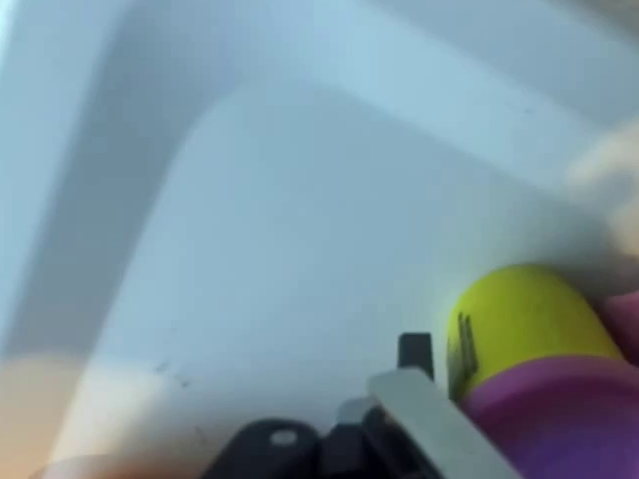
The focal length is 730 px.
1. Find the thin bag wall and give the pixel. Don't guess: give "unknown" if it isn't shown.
unknown
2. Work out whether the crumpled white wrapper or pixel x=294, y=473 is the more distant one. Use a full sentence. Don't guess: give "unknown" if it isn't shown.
unknown
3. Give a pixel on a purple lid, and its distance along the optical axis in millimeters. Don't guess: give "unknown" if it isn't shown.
x=584, y=439, 130 mm
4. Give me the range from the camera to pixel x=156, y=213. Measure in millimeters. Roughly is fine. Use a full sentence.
Pixel x=156, y=213 sits 179 mm from the camera.
